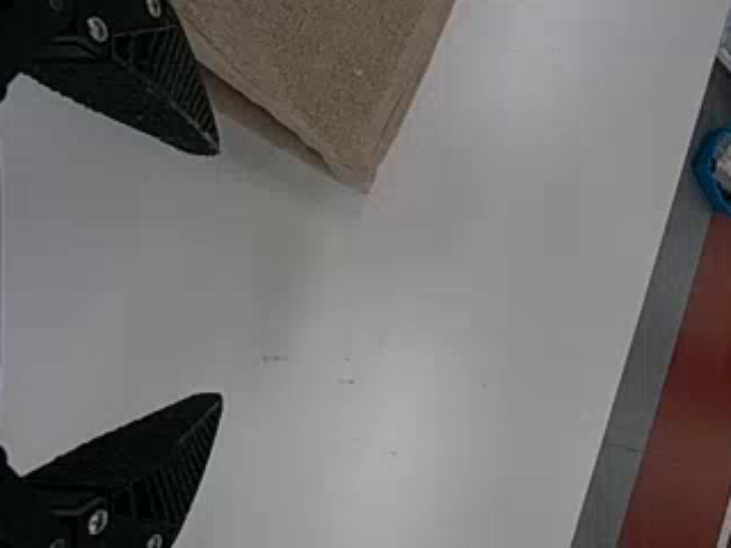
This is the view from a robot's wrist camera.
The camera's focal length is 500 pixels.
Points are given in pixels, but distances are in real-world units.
**Judging from the image, how far is the spot at (x=505, y=236) from the spot at (x=716, y=517)? Don't use digits.**
Two hundred sixty-seven centimetres.

**Judging from the image, how far is the spot at (x=414, y=437) from the towel near (x=323, y=69)? Don't use digits.**
Twenty-four centimetres.

**Judging from the image, how far is the spot at (x=713, y=517) from the spot at (x=677, y=307)? Don't use digits.**
One hundred fourteen centimetres.

**Judging from the image, how far is the spot at (x=261, y=44) from the spot at (x=206, y=163)? Don't use digits.**
Seven centimetres.

**Is the gap between the camera and the towel near (x=323, y=69) smaller than 60 centimetres? Return a boolean.**
True

**Could you check if the spot at (x=677, y=307) is closer to the camera than 97 centimetres? Return a boolean.**
False

**For the spot at (x=414, y=437) and the spot at (x=206, y=163), how much farther from the camera is the first? Don't use digits.**
Eight centimetres.

**how far away is the spot at (x=261, y=44) from the camera in this shot
Don't use digits.**
Twenty-five centimetres.

